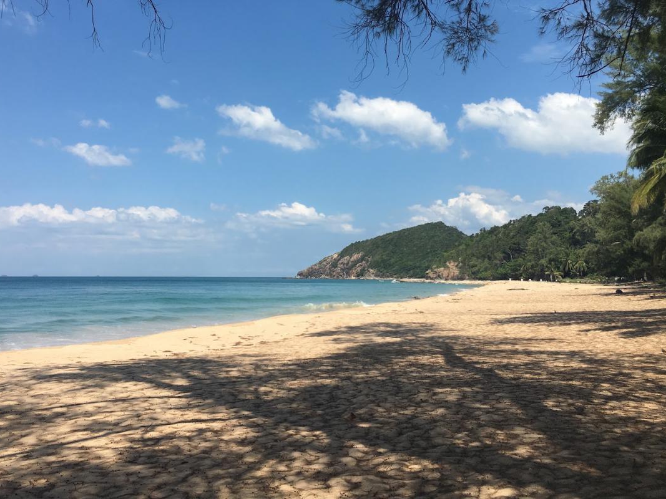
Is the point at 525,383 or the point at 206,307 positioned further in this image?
the point at 206,307

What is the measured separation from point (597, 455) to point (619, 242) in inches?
1742

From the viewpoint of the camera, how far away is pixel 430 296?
43.1 metres

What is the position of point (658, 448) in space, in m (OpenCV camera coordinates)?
(2.35, 1.44, 3.39)

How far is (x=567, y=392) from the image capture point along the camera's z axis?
16.8 feet

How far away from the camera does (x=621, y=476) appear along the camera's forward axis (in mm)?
2904

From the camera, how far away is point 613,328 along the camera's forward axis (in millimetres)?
11101

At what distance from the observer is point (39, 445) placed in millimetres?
3755

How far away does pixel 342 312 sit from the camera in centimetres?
2192

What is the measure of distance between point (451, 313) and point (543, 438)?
15221 millimetres

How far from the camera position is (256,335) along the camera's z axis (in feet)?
43.6

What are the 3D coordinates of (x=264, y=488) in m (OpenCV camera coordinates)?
(-0.43, 1.50, 2.87)

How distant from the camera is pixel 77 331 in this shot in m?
17.3

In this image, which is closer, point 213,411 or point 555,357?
point 213,411

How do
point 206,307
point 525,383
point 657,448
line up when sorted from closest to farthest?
point 657,448, point 525,383, point 206,307

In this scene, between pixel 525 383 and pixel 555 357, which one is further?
pixel 555 357

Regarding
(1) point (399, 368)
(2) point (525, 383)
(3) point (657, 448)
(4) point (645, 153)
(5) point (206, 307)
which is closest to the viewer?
(3) point (657, 448)

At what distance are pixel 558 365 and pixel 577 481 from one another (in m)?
4.34

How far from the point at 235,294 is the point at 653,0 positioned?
52624 mm

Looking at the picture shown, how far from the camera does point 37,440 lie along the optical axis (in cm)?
388

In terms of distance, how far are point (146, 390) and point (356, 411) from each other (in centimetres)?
285

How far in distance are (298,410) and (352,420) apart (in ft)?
2.26

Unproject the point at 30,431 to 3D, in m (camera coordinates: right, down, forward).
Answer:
(-2.78, 1.68, 4.13)
